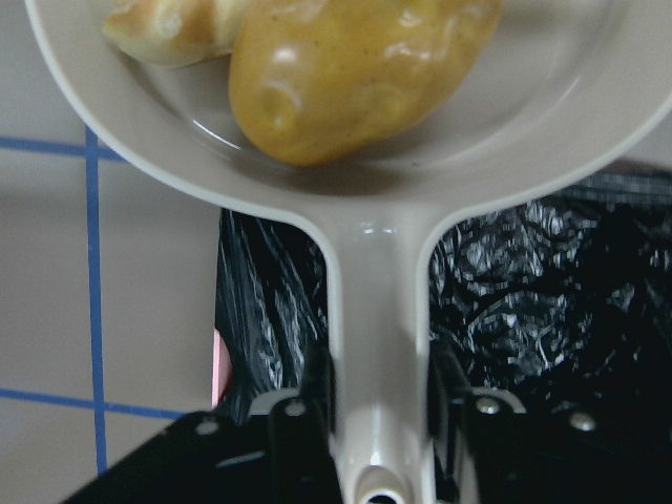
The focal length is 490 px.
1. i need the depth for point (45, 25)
about 15.5 cm
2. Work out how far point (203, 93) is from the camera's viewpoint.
about 20.5 cm
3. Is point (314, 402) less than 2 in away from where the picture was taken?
no
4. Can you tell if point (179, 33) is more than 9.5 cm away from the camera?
yes
